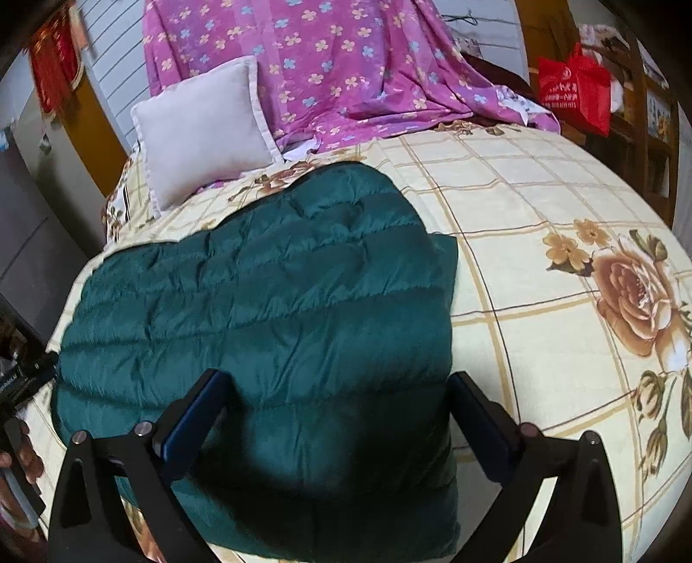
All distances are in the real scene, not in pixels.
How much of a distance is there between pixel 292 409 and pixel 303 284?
0.06 metres

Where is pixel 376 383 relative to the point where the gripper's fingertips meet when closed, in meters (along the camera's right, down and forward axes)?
(0.016, -0.001, -0.028)

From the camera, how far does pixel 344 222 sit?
16.0 centimetres

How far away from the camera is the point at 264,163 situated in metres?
0.63

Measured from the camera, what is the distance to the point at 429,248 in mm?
142

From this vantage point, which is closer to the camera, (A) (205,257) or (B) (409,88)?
(A) (205,257)

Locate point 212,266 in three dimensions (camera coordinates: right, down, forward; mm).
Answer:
(-89, -21, 177)

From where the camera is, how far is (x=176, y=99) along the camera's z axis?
484mm

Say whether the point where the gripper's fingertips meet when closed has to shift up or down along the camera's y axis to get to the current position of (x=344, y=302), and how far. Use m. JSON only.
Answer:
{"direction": "up", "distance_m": 0.033}

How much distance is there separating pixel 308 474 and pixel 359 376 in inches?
1.79

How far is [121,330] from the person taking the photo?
0.461 ft

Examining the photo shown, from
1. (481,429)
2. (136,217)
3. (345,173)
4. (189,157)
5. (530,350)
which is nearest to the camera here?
(481,429)

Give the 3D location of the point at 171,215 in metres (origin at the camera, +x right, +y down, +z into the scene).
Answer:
(-0.391, -0.192, 0.529)

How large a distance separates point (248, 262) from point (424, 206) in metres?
0.21

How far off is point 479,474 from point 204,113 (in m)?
0.83

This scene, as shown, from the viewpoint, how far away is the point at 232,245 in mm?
195

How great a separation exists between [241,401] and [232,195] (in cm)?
48.1

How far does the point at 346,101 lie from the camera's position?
65.1 centimetres

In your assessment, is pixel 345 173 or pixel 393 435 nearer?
pixel 393 435

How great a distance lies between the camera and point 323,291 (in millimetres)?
130

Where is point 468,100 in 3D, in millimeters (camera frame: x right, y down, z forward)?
(373, -542, 516)

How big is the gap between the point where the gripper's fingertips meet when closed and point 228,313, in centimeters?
6.5

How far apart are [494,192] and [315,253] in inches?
10.21

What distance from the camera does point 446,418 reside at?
0.10 metres

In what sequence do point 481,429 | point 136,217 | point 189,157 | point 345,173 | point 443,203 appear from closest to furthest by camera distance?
point 481,429 < point 345,173 < point 443,203 < point 189,157 < point 136,217

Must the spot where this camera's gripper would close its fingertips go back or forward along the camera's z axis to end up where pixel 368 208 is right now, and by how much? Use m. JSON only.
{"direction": "forward", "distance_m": 0.035}

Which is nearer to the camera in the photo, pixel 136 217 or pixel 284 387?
pixel 284 387
